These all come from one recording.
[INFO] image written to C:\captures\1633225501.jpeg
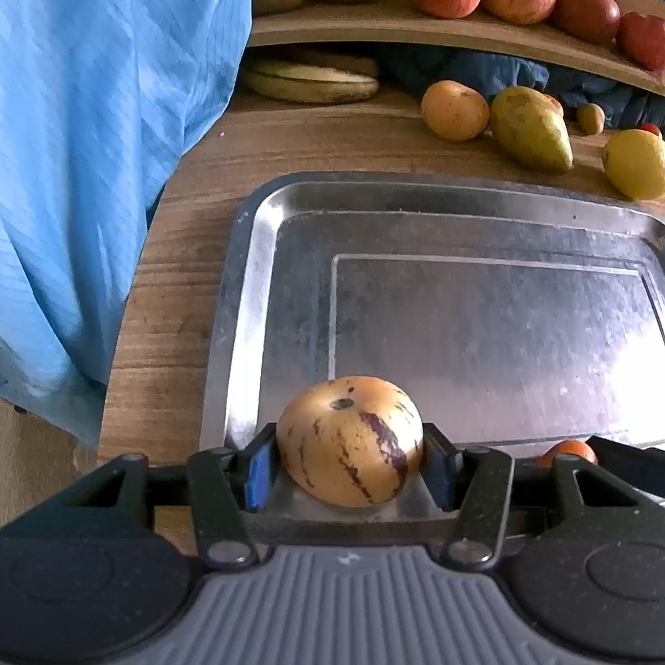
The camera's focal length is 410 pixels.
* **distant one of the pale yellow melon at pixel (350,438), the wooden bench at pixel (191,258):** The wooden bench.
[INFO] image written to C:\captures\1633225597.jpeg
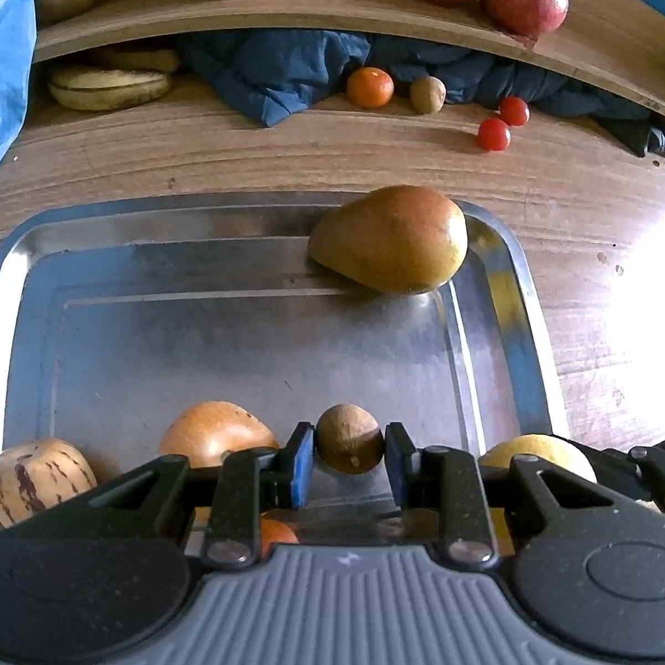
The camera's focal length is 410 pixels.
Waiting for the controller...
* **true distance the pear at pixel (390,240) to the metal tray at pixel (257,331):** 7.5 cm.
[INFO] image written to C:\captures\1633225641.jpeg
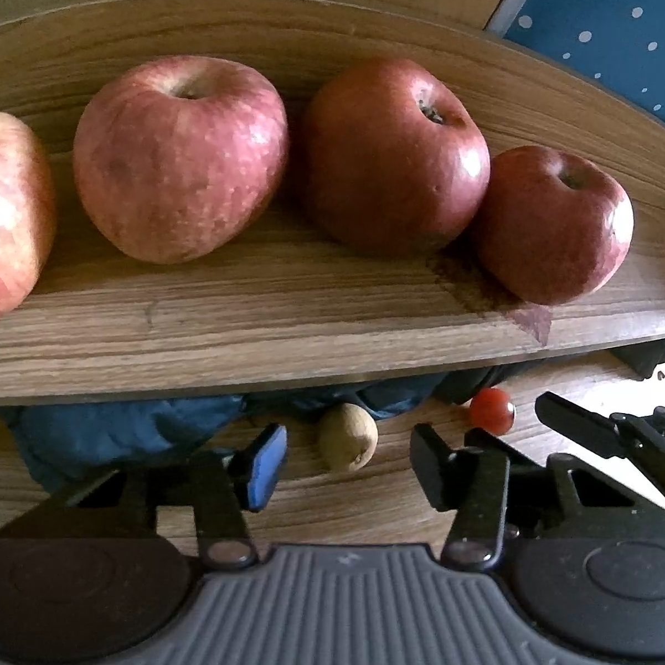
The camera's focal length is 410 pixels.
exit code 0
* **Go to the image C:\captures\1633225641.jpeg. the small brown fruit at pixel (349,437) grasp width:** 2.8 cm.
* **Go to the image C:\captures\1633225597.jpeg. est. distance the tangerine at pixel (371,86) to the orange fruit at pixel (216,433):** 24.2 cm.
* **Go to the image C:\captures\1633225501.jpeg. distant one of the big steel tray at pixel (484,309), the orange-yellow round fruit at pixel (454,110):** The orange-yellow round fruit.
